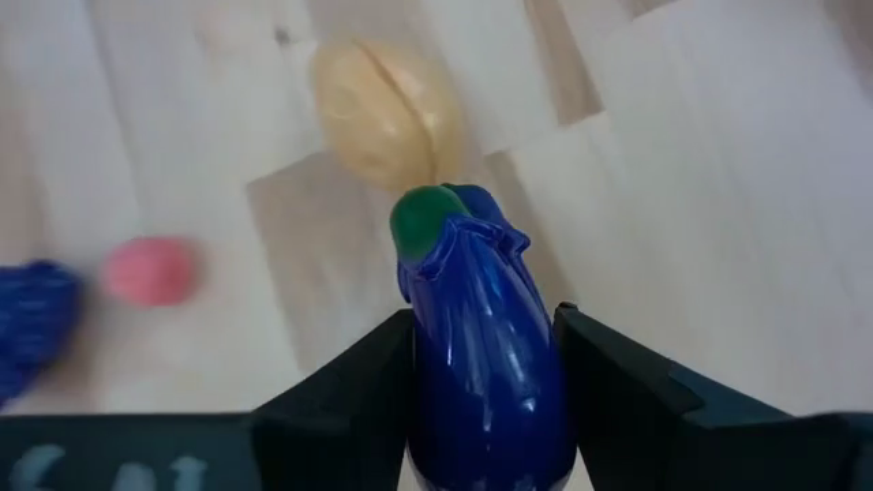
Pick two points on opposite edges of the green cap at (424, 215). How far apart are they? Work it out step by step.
Physical size: about 1.8 cm
Endpoints: (394, 245), (452, 190)
Size in the image = sqrt((452 - 394)^2 + (245 - 190)^2) = 80 px
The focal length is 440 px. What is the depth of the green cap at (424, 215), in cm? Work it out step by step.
Distance = focal length * physical size / size in the image = 440 * 1.8 / 80 = 9.9 cm
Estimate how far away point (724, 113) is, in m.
0.142
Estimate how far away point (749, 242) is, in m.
0.140
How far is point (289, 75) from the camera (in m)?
0.166
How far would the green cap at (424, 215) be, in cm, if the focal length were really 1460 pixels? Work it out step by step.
Distance = focal length * physical size / size in the image = 1460 * 1.8 / 80 = 32.9 cm
